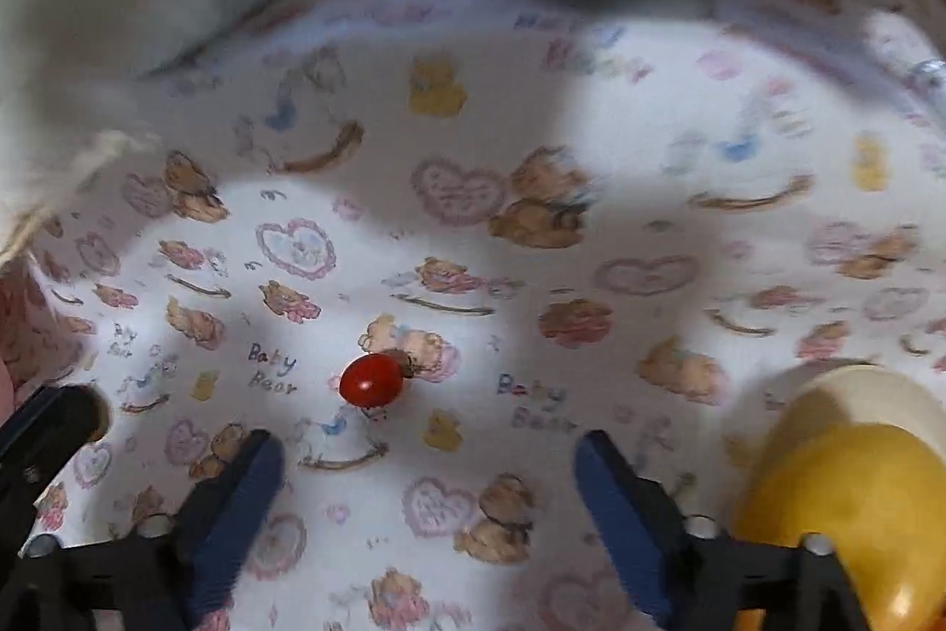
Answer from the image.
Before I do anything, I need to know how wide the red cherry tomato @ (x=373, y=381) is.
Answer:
It's about 29 mm across.
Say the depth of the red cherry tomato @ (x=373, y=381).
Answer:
Depth: 190 mm.
